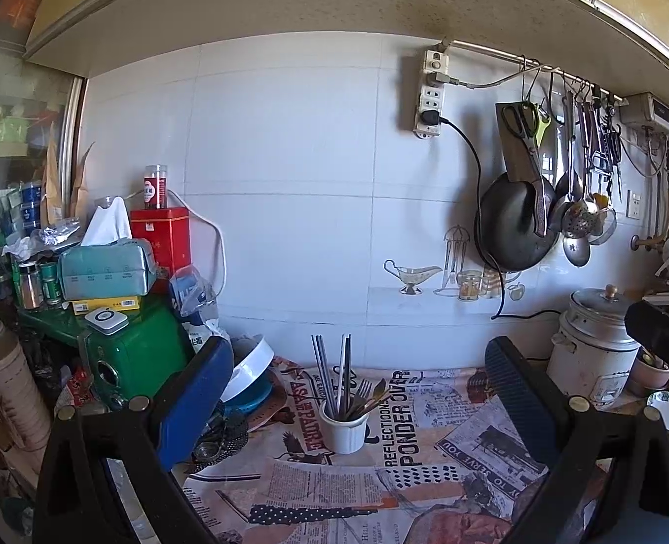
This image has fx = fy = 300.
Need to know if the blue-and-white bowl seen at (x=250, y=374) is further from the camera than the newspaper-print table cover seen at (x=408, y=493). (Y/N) Y
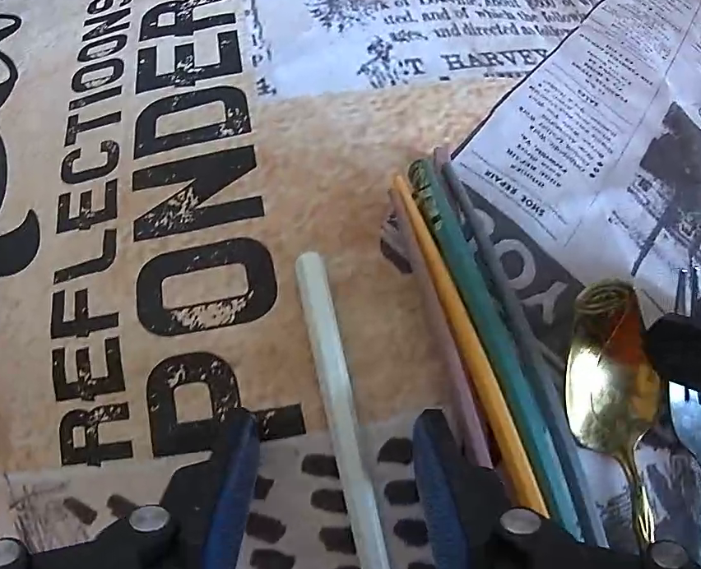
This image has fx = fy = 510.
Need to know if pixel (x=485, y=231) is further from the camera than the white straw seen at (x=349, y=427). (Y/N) Y
